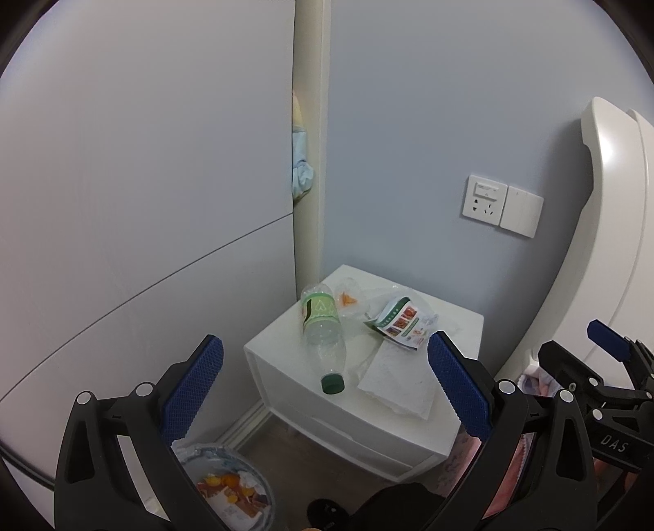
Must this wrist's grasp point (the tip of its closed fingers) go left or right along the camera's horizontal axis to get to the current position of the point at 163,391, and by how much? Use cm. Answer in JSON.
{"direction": "left", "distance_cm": 5.3}

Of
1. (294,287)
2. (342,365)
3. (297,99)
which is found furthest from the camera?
(294,287)

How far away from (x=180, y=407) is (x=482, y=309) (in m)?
0.611

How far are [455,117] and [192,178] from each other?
1.656 ft

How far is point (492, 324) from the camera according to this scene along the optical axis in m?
0.506

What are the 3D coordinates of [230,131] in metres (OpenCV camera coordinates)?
(-0.178, -0.261, 0.388)

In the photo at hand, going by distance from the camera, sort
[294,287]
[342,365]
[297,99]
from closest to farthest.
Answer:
[342,365], [297,99], [294,287]

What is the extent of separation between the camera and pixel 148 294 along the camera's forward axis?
0.364 m

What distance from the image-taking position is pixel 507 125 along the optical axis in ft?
1.065

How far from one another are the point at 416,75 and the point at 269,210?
444 millimetres

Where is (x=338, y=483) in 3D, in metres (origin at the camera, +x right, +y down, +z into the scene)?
(0.038, 0.670, 0.591)

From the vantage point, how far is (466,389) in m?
0.071

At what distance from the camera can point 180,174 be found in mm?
343

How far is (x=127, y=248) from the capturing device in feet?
1.022

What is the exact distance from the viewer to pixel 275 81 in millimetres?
416

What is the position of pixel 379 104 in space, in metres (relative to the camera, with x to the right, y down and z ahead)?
(0.115, -0.364, 0.448)

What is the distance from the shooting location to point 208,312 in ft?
1.592

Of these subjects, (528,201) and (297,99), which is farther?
(297,99)

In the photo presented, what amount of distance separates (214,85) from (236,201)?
23.8cm

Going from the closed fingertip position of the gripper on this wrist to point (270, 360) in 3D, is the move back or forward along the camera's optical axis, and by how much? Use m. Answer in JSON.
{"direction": "forward", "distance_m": 0.250}

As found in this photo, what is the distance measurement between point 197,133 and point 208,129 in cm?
2.4

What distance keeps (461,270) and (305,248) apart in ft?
1.345

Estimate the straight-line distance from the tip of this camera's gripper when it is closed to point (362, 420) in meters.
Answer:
0.232

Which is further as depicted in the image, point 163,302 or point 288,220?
point 288,220

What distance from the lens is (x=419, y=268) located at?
56.5 cm

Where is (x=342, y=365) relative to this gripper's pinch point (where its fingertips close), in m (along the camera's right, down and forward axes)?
(0.023, 0.104, 0.227)

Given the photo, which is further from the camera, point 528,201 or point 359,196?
point 359,196
